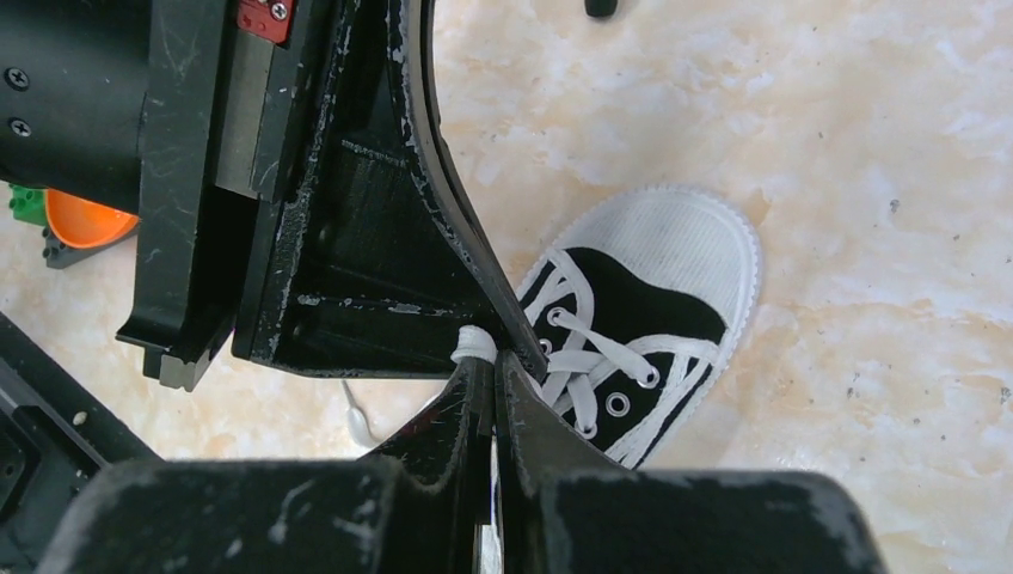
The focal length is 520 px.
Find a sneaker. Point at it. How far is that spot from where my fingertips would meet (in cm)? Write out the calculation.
Where the fingertips would meet: at (492, 362), depth ≈ 14.9 cm
Sneaker: at (638, 292), depth ≈ 20.7 cm
Forward = object depth − fingertip depth = 20.7 − 14.9 = 5.8 cm
Right of the fingertips ≈ 5.7 cm
Down from the fingertips ≈ -2.0 cm
Distance = √(forward² + right² + down²) = √(5.8² + 5.7² + (-2.0)²) = 8.4 cm
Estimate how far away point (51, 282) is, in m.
0.38
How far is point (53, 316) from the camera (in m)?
0.37
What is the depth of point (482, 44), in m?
0.30
